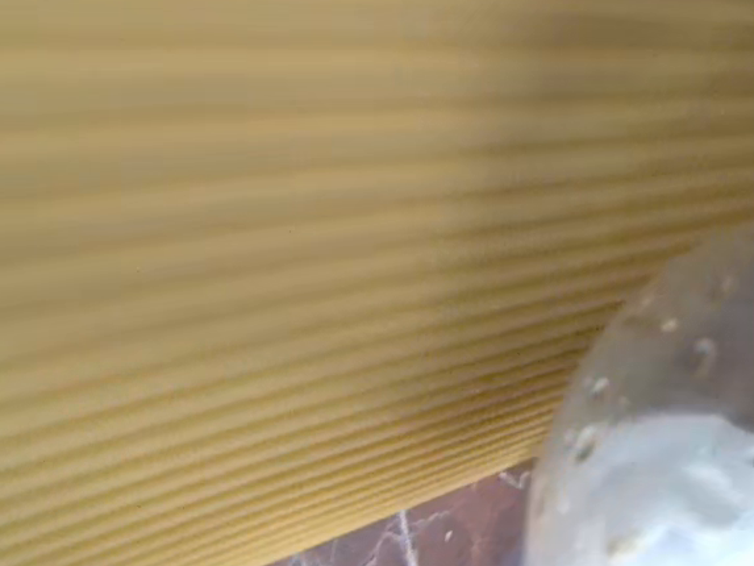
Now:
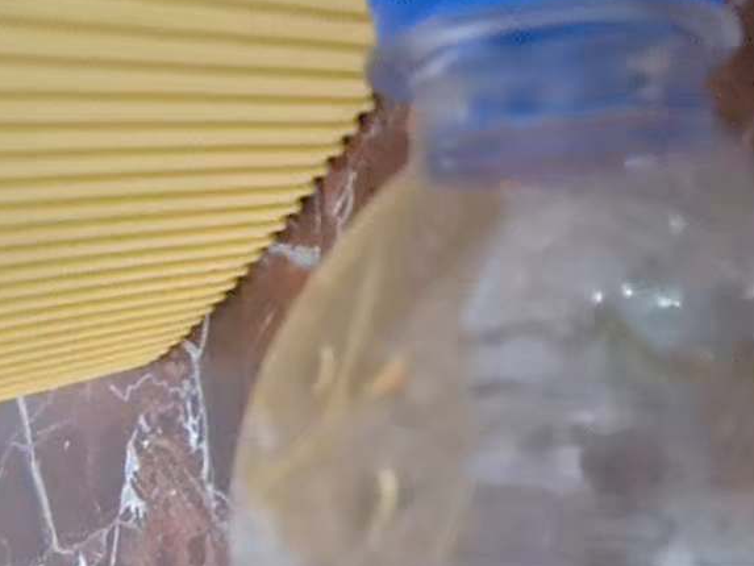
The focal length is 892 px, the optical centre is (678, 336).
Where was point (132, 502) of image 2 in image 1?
out of view
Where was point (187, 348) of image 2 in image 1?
hidden
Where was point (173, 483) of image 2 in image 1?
out of view
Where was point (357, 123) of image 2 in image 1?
out of view
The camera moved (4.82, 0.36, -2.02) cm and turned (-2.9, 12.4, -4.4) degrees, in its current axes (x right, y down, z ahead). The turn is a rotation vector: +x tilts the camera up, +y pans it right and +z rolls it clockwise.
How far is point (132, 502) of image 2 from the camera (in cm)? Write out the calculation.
Same point in image 1: out of view, so can't triangulate
Depth by eye ≈ 20.8 cm
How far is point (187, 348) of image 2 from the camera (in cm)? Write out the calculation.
Same point in image 1: hidden, so can't triangulate
Depth by eye ≈ 18.4 cm
